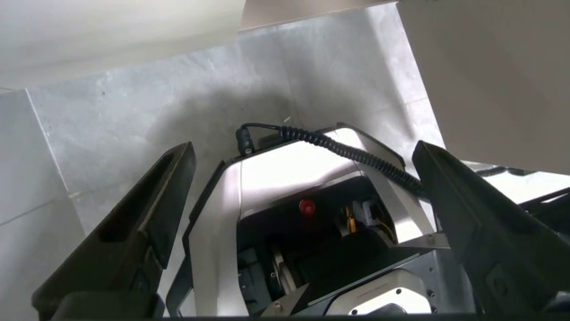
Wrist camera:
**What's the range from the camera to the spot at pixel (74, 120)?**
59 cm

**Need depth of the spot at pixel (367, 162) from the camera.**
52 cm

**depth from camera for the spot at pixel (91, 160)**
62 cm

